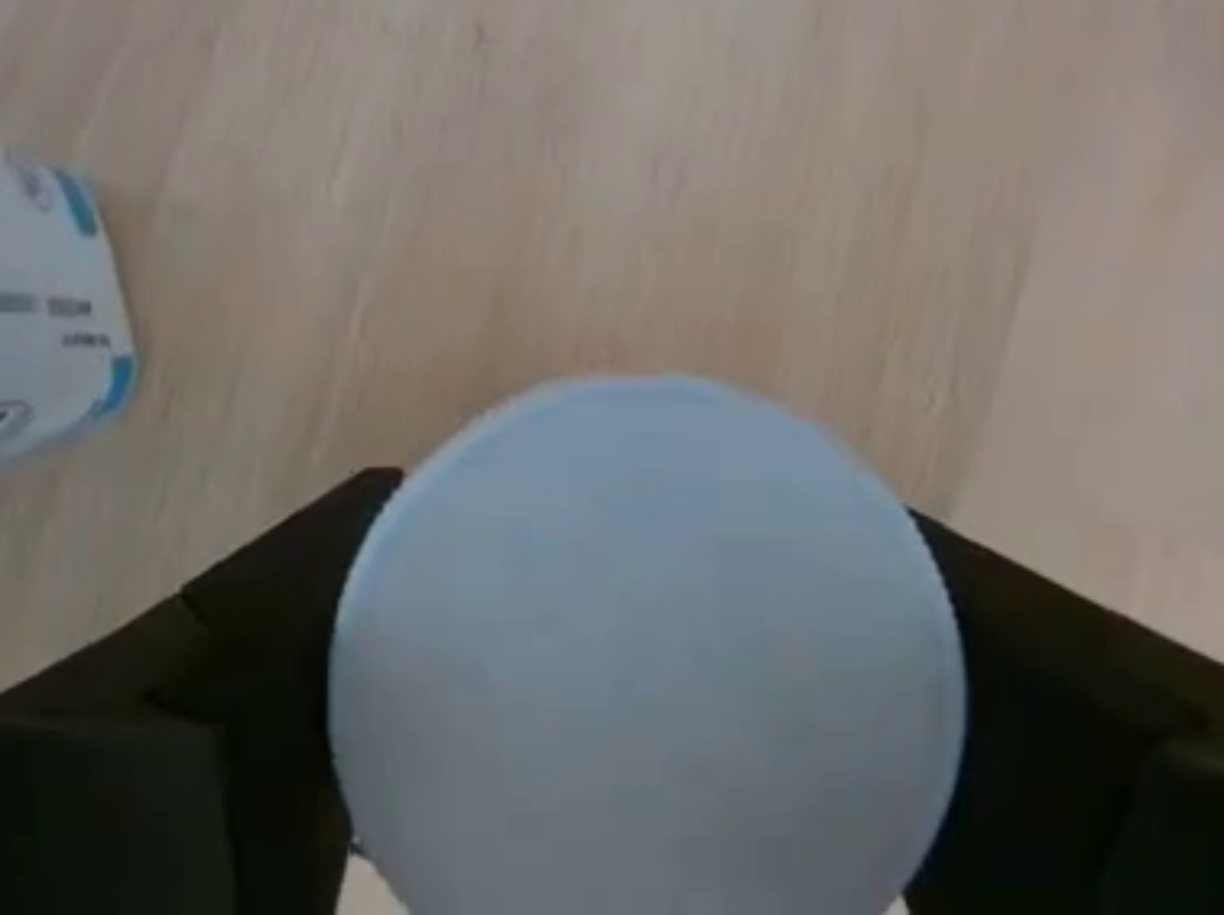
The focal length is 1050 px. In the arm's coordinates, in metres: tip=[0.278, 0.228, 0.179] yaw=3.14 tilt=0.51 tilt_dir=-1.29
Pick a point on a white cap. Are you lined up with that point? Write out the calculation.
White cap: pixel (644, 640)
Spot straight below the gripper: (612, 523)
Error right in the picture ≈ 0.005 m
Error up in the picture ≈ -0.007 m
Picture right, in the arm's axes = (cos(yaw), sin(yaw)) = (cos(3.14), sin(3.14)) = (-1.000, 0.002)
Picture up, in the arm's axes = (-sin(yaw), cos(yaw)) = (-0.002, -1.000)
Move = error right × picture right + error up × picture up = 0.005 × (-1.000, 0.002) + (-0.007) × (-0.002, -1.000) = (-0.005, 0.007) m
New position = tip + move = (0.278, 0.228) + (-0.005, 0.007) = (0.273, 0.235) m
Distance to move = √((-0.005)² + 0.007²) = 0.009 m
Lined up (within 0.02 m)? 0.009 < 0.02, so yes
